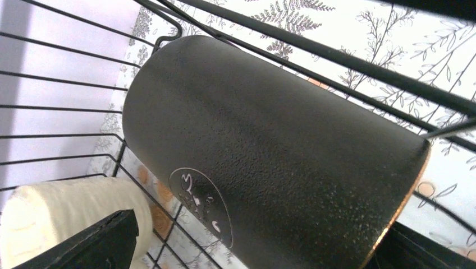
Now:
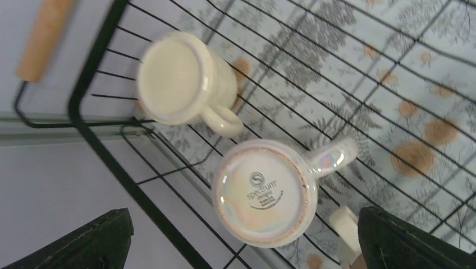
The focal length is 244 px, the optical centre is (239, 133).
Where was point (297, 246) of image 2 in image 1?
out of view
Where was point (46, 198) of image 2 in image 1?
out of view
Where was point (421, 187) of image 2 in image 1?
out of view
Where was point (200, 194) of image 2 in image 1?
out of view
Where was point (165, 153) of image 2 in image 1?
out of view
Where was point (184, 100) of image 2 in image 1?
out of view
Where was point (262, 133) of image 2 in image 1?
out of view
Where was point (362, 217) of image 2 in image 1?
on the gripper
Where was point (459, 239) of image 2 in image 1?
out of view
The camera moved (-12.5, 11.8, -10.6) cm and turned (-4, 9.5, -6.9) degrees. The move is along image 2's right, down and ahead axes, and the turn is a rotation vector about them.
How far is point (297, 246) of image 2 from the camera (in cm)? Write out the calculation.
Same point in image 1: out of view, so can't triangulate
Estimated depth ≈ 32.2 cm
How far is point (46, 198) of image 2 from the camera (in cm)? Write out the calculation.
Same point in image 1: out of view, so can't triangulate
Estimated depth ≈ 25.5 cm
